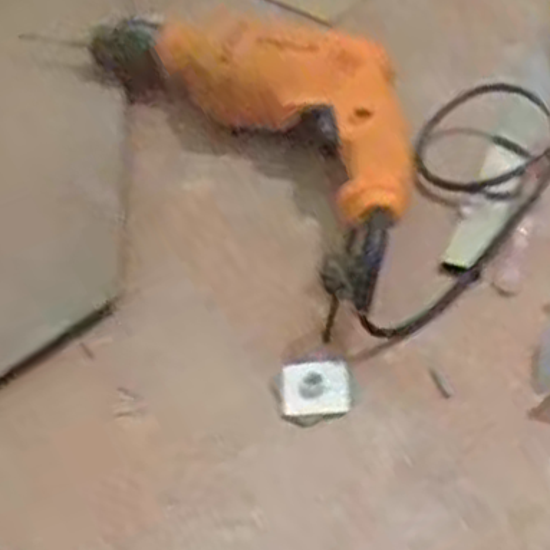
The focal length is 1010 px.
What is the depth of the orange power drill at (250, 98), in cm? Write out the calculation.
Endpoints: (92, 31), (372, 303)
Physical size ≈ 27.1 cm
Size in the image = √((372 − 92)² + (303 − 31)²) = 390 px
Distance = focal length × physical size ÷ size in the image = 1010 × 27.1 ÷ 390 = 70.2 cm
